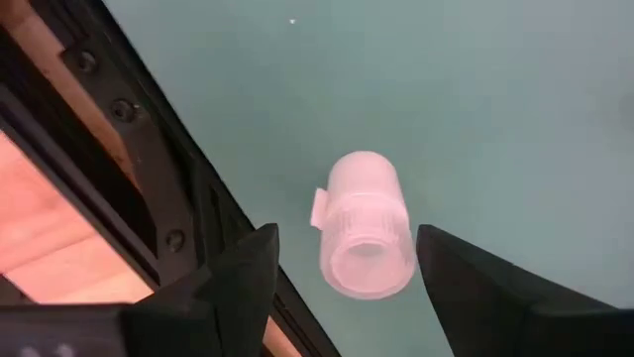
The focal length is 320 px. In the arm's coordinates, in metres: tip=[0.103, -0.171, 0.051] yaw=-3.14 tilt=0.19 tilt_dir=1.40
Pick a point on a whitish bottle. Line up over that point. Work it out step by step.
Whitish bottle: pixel (366, 225)
Where the gripper would land: (349, 237)
Offset right in the image ≈ 0.004 m
Offset up in the image ≈ 0.008 m
Image right, in the arm's axes = (cos(yaw), sin(yaw)) = (cos(-3.14), sin(-3.14)) = (-1.000, -0.002)
Image up, in the arm's axes = (-sin(yaw), cos(yaw)) = (0.002, -1.000)
Move = offset right × image right + offset up × image up = 0.004 × (-1.000, -0.002) + 0.008 × (0.002, -1.000) = (-0.004, -0.008) m
New position = tip + move = (0.103, -0.171) + (-0.004, -0.008) = (0.099, -0.179) m
Distance to move = √((-0.004)² + (-0.008)²) = 0.009 m
Already lined up (within 0.02 m)? 0.009 < 0.02, so yes
